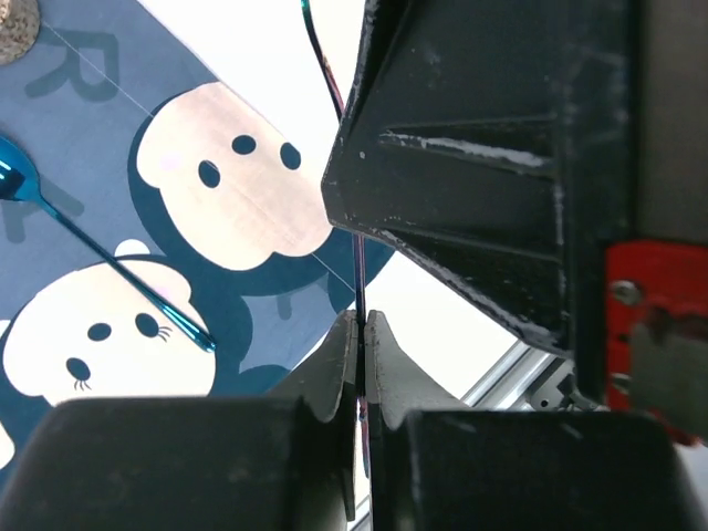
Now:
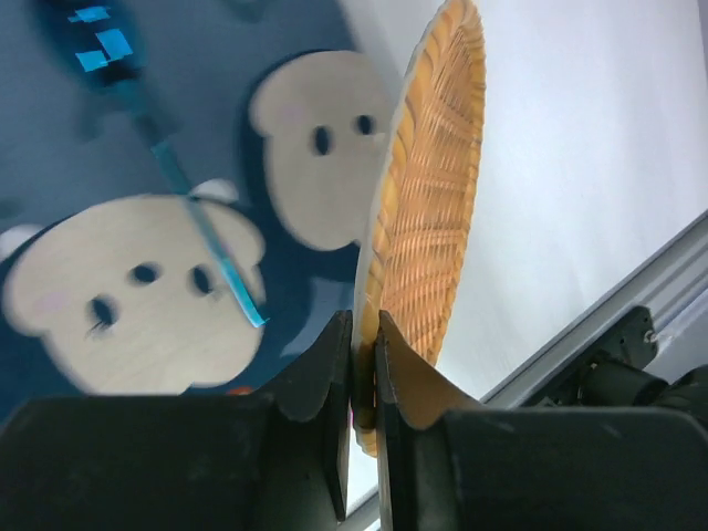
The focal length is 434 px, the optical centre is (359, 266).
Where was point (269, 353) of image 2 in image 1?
[227, 371]
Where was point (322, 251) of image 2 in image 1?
[246, 270]
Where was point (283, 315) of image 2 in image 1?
[230, 336]
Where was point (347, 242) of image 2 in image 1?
[268, 256]
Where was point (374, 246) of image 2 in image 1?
moved
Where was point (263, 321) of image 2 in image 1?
[213, 345]
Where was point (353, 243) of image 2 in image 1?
[273, 255]
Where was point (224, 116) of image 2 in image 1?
[114, 186]
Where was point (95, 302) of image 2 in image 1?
[71, 362]
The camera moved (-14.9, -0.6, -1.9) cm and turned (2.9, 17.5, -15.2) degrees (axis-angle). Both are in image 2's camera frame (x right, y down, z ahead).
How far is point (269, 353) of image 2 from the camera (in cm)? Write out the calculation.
In image 1: (227, 371)
Lens distortion: small
With the camera's turn undone = (227, 371) rotated by (-2.9, -17.5, 15.2) degrees = (27, 349)
Shift in x = 27 - 269 = -242 px
Pixels from centre = 27 - 359 = -332 px
Depth = (focal length * move right - pixels from centre * move ahead) / shift = (434 * (-14.9) - (-332) * (-1.9)) / (-242) = (-6466.6 - 630.8) / (-242) = -7097.4 / (-242) = 29.3 cm
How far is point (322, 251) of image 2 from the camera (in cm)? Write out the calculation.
In image 1: (246, 270)
Lens distortion: small
With the camera's turn undone = (246, 270) rotated by (-2.9, -17.5, 15.2) degrees = (89, 241)
Shift in x = 89 - 322 = -233 px
Pixels from centre = 89 - 359 = -270 px
Depth = (focal length * move right - pixels from centre * move ahead) / shift = (434 * (-14.9) - (-270) * (-1.9)) / (-233) = (-6466.6 - 513) / (-233) = -6979.6 / (-233) = 30.0 cm
